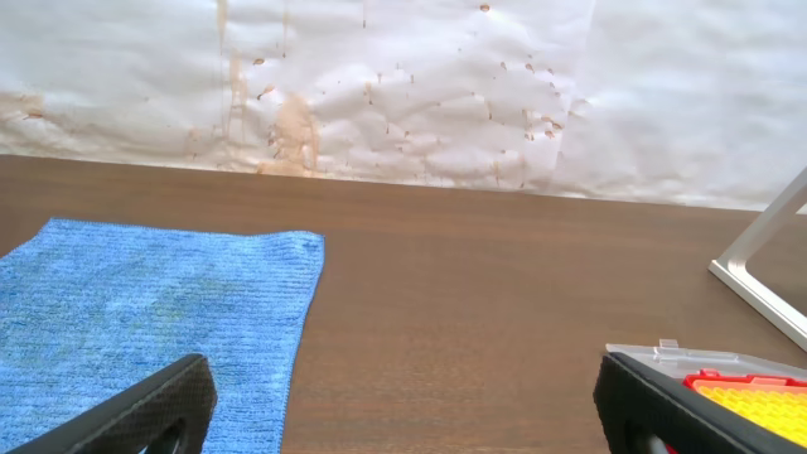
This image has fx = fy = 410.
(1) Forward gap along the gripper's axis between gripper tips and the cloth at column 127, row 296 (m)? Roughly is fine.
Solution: 0.20
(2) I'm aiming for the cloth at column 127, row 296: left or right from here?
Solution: left
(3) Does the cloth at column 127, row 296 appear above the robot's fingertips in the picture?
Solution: yes
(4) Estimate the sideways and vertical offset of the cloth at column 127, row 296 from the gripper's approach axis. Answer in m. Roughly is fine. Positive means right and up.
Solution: [-0.24, -0.13]
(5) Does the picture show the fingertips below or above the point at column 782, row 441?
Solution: above
